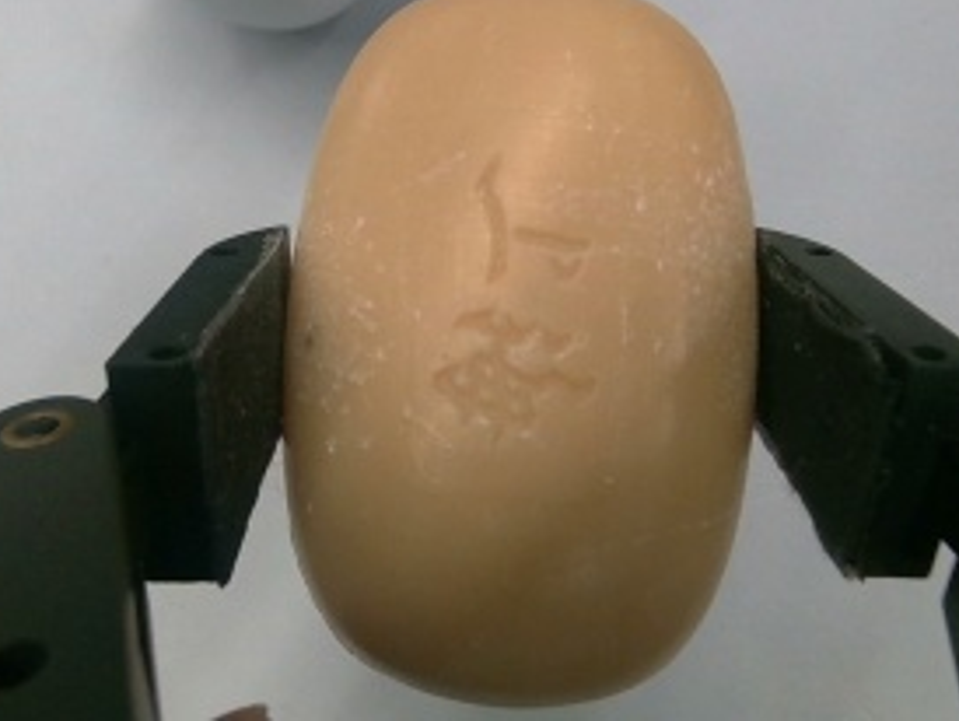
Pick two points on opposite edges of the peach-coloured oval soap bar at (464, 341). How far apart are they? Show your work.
Physical span ≈ 5.6 cm
Opposite edges: (288, 341), (754, 341)
Span in pixels = 754 - 288 = 466 px
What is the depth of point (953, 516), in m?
0.074
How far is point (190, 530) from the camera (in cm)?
7.6
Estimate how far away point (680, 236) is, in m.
0.085
